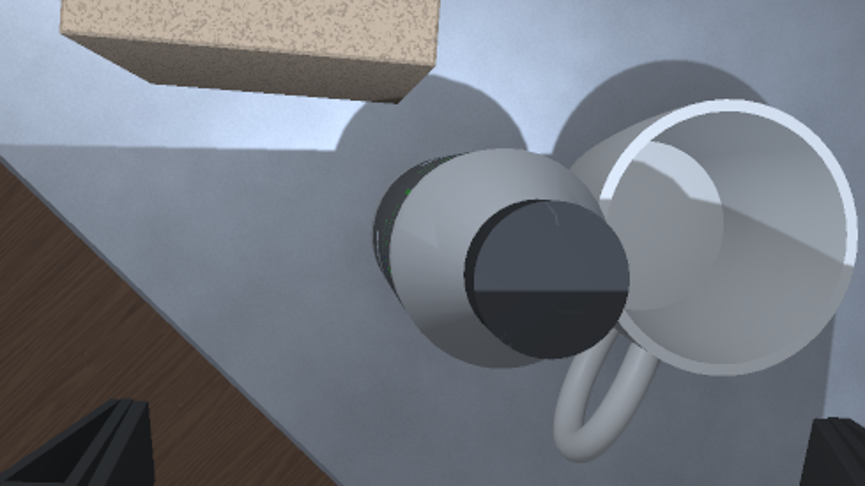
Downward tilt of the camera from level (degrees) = 82
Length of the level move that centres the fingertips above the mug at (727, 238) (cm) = 9.4
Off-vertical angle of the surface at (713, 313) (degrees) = 6
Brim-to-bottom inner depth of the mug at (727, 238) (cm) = 7.2
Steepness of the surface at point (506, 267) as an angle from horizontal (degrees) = 0
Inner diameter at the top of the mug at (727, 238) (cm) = 7.2
